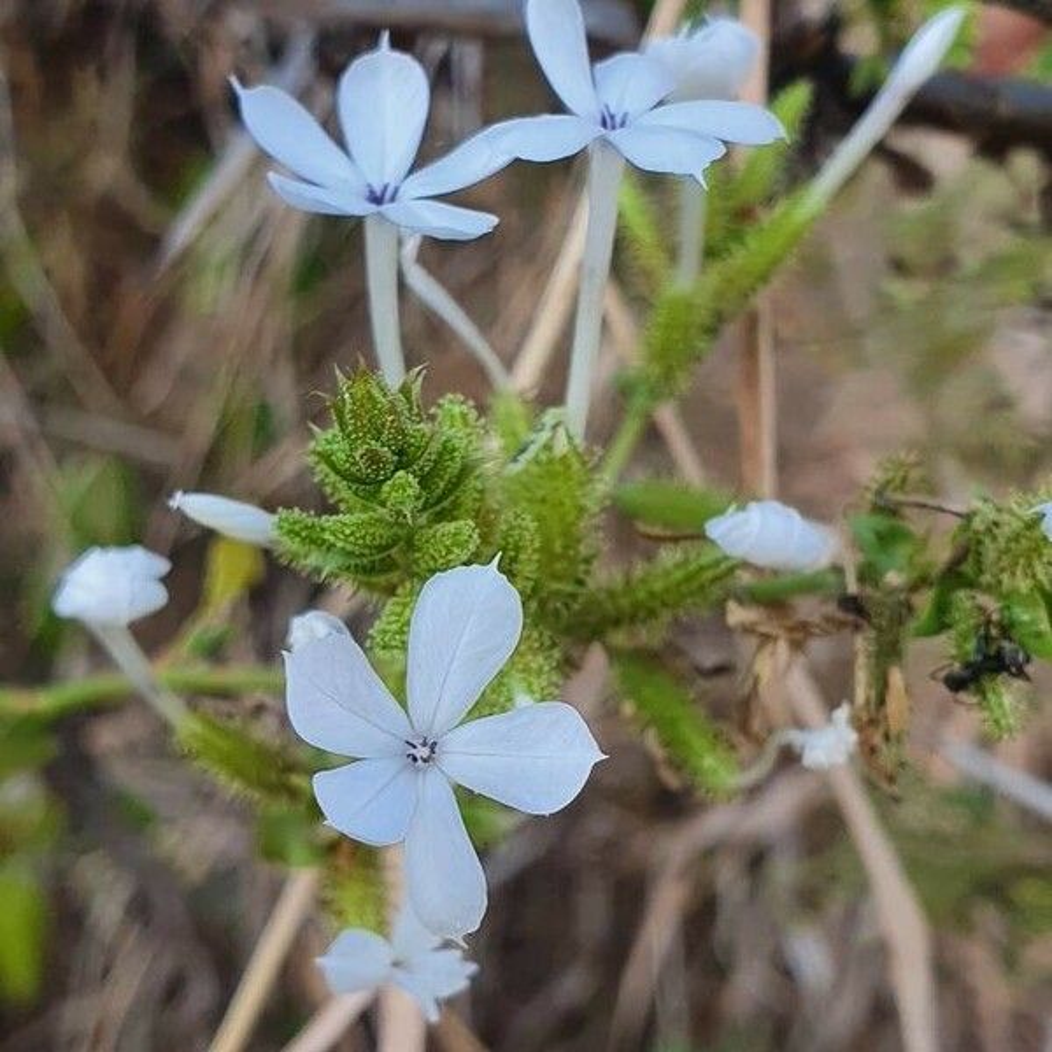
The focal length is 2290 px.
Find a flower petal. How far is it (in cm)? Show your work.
Position in the image: (442, 863)
Edge pixels: (428, 770), (454, 938)
Apparent span = sqrt((454 - 428)**2 + (938 - 770)**2) = 170 px
Actual span ~ 1.0 cm
Depth = focal length * actual span / apparent span = 2290 * 1.0 / 170 = 13.5 cm
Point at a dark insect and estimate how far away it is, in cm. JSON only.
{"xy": [988, 663], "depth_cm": 15.8}
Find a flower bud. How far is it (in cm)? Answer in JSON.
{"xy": [227, 516], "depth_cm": 16.8}
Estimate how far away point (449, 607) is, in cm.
13.7
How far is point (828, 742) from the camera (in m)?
0.172
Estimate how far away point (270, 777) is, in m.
0.179
